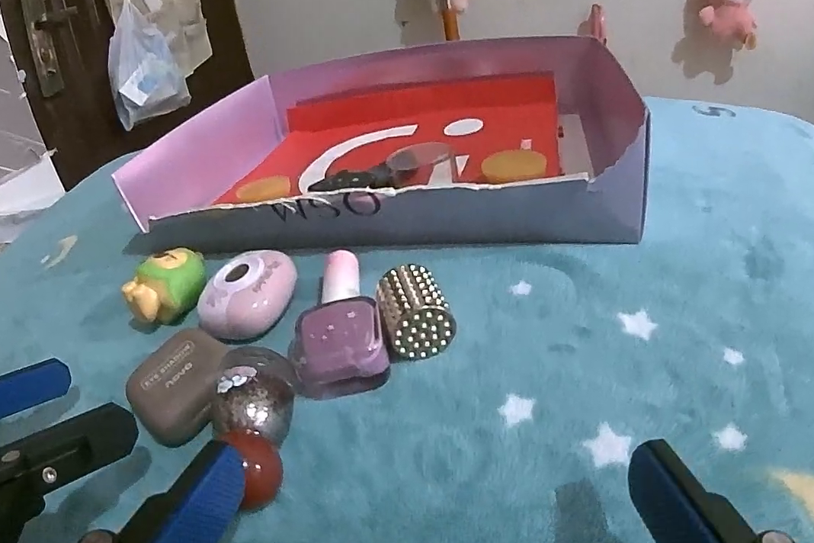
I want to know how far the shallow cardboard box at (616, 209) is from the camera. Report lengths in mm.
200 mm
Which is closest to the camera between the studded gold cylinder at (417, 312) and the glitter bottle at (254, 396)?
the glitter bottle
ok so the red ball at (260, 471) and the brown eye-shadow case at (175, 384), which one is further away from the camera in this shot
the brown eye-shadow case
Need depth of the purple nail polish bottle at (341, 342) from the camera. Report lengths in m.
0.168 m
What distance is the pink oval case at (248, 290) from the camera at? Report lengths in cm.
19.7 cm
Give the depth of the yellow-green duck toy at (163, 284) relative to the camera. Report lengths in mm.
208 mm
